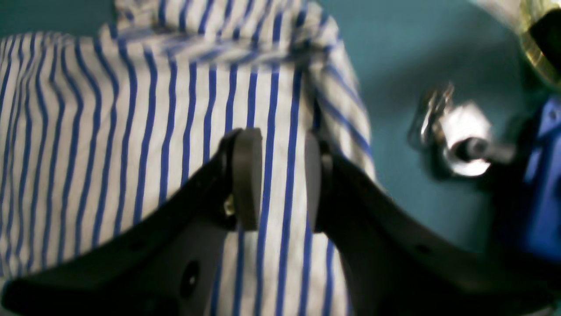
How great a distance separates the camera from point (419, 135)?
0.185m

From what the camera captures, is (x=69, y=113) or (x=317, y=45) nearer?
(x=317, y=45)

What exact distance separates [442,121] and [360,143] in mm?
63

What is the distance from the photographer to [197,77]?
0.203 metres

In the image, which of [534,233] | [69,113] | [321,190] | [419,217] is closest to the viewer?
[321,190]

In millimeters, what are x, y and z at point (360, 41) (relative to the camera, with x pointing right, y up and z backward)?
(65, 96, -197)

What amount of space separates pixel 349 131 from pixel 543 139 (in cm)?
12.2

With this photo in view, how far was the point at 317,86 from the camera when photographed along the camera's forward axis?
0.177 m

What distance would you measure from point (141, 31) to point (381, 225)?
0.246 meters

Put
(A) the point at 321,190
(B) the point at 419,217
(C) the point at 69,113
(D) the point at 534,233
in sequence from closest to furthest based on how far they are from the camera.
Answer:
(A) the point at 321,190 < (D) the point at 534,233 < (B) the point at 419,217 < (C) the point at 69,113

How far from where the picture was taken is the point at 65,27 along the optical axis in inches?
8.86

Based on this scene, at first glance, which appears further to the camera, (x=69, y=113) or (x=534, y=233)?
(x=69, y=113)

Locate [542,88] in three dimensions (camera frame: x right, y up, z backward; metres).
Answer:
(0.200, 0.053, -0.179)

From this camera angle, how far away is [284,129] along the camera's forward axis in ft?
0.635

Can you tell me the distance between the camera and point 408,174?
183 millimetres

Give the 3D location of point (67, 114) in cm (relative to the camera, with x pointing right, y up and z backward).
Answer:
(-19.1, 3.9, -21.2)

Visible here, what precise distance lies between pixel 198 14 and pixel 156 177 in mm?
143

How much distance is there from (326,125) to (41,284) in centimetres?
16.7

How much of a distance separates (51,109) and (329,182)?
0.264m

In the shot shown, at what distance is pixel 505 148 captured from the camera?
155 mm

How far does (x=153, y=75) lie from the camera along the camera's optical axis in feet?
0.674

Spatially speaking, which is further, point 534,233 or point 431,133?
point 431,133

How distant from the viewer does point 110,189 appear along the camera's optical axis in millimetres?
200
